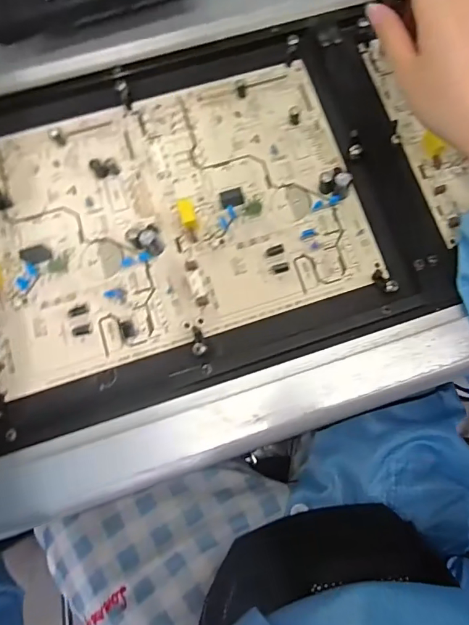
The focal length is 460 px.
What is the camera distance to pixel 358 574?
41.6 cm

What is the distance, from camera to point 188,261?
1.118 feet

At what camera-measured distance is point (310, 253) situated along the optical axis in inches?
13.21

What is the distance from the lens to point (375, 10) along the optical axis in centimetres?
29.8

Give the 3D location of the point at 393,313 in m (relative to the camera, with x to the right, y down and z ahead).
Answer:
(0.115, 0.002, 0.311)

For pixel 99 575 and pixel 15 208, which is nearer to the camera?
pixel 15 208

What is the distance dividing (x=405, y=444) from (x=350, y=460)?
2.52 inches

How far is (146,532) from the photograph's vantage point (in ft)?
1.567

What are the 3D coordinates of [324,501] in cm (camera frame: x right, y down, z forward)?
(9.7, 19.6, 45.8)

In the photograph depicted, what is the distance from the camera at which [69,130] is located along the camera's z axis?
1.248 feet

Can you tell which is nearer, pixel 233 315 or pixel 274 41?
pixel 233 315

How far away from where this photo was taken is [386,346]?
11.88 inches

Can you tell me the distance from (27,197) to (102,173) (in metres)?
0.059

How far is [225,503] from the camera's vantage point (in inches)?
18.84

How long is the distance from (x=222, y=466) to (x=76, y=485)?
24.4cm

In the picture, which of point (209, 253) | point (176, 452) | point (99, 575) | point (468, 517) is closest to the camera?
point (176, 452)

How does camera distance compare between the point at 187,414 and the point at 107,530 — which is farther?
the point at 107,530

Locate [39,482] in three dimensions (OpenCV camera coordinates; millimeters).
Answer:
(-120, 109, 308)

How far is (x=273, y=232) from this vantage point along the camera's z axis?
0.344 metres

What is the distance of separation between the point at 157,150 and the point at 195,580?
39.2 centimetres

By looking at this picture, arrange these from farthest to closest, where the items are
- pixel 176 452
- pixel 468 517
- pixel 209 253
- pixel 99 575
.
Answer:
1. pixel 99 575
2. pixel 468 517
3. pixel 209 253
4. pixel 176 452

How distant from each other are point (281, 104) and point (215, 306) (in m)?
0.176

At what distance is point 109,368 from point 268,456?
33.9 cm
